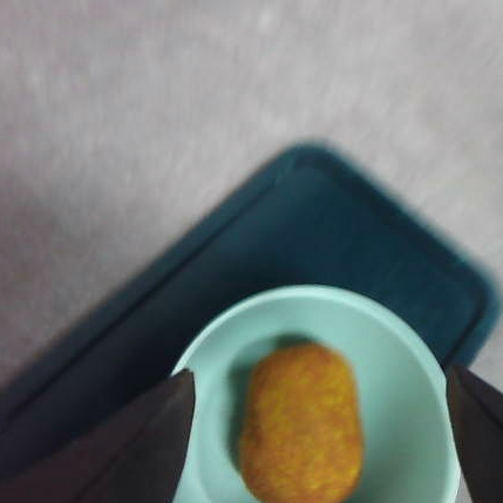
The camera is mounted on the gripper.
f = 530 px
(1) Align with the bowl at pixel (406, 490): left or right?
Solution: Right.
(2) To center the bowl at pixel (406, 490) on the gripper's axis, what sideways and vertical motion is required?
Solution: 1.4 inches to the right and 4.1 inches down.
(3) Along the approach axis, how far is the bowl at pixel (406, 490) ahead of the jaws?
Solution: 2.9 inches.
